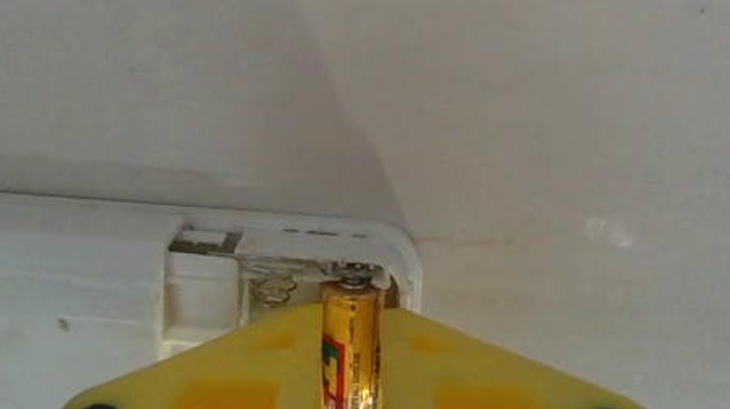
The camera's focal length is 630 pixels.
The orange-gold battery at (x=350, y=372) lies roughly 6 mm from the fingertips.
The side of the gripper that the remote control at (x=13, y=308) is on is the left.
